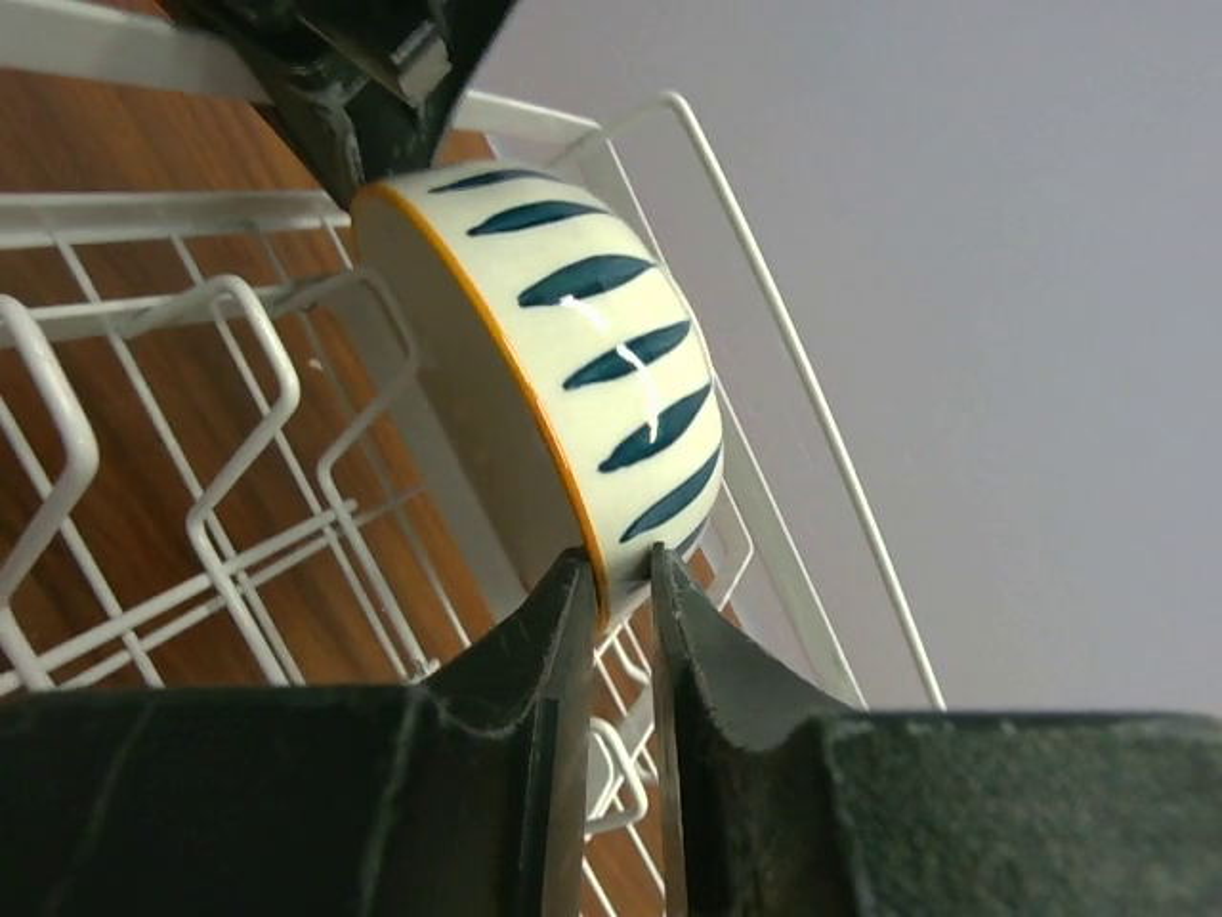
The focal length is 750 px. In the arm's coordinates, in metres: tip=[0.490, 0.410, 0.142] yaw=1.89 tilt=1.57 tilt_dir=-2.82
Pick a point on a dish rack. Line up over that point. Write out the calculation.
Dish rack: at (159, 56)
Spot straight below the gripper: (619, 560)
Gap right in the image ≈ -0.105 m
Gap up in the image ≈ 0.041 m
Image right, in the arm's axes = (cos(yaw), sin(yaw)) = (cos(1.89), sin(1.89)) = (-0.314, 0.949)
Image up, in the arm's axes = (-sin(yaw), cos(yaw)) = (-0.949, -0.314)
Move = gap right × image right + gap up × image up = -0.105 × (-0.314, 0.949) + 0.041 × (-0.949, -0.314) = (-0.006, -0.113) m
New position = tip + move = (0.490, 0.410) + (-0.006, -0.113) = (0.484, 0.297) m
Distance to move = √((-0.006)² + (-0.113)²) = 0.113 m
Lined up to begin with (within 0.02 m)? 0.113 ≥ 0.02, so no
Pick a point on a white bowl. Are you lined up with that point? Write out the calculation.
White bowl: at (566, 373)
Spot straight below the gripper: (619, 560)
Gap right in the image ≈ -0.035 m
Gap up in the image ≈ 0.014 m
Image right, in the arm's axes = (cos(yaw), sin(yaw)) = (cos(1.89), sin(1.89)) = (-0.314, 0.949)
Image up, in the arm's axes = (-sin(yaw), cos(yaw)) = (-0.949, -0.314)
Move = gap right × image right + gap up × image up = -0.035 × (-0.314, 0.949) + 0.014 × (-0.949, -0.314) = (-0.002, -0.038) m
New position = tip + move = (0.490, 0.410) + (-0.002, -0.038) = (0.488, 0.372) m
Distance to move = √((-0.002)² + (-0.038)²) = 0.038 m
Lined up (within 0.02 m)? 0.038 ≥ 0.02, so no
